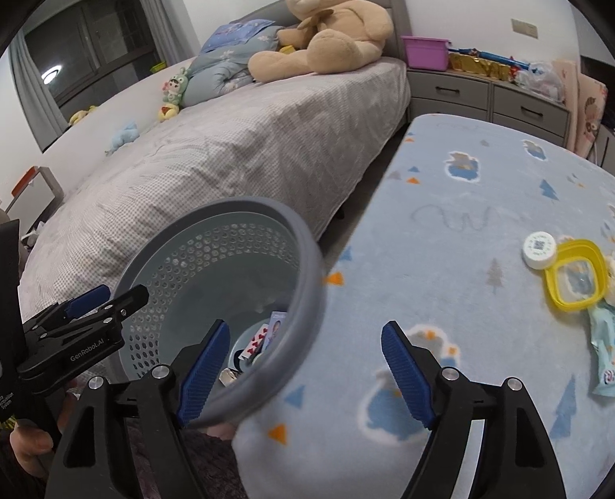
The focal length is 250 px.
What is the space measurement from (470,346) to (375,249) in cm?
12.2

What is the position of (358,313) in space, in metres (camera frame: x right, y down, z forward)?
(0.040, 0.050, 0.184)

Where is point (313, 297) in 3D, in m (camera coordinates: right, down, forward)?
(0.004, 0.035, 0.177)

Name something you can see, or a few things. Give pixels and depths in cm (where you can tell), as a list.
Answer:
- yellow lid [576,274]
- pale blue blanket [458,216]: 22.5 cm
- pale blue crumpled wrapper [610,352]

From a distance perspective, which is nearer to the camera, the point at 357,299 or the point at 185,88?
the point at 357,299

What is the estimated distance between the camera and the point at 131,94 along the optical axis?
114.2 cm

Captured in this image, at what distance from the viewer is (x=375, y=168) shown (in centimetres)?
112.6

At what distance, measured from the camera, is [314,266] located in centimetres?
19.3

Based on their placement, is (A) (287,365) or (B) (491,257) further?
(B) (491,257)

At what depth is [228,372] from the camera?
1.201ft

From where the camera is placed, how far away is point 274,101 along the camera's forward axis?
0.513m

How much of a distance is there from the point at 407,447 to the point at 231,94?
133.5cm

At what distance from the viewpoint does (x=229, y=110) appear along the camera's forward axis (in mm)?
572

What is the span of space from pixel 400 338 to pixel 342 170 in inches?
27.63

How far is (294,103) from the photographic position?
0.516 m

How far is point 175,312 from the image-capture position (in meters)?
0.325

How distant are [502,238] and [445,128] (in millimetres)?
298

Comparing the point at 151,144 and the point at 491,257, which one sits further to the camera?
the point at 151,144
